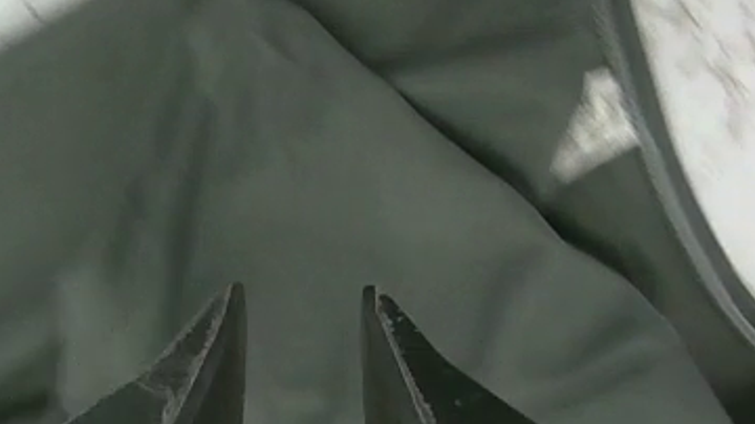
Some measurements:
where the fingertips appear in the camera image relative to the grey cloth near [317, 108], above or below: below
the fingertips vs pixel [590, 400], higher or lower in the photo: higher
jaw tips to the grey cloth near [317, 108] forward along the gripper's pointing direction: 0.10 meters
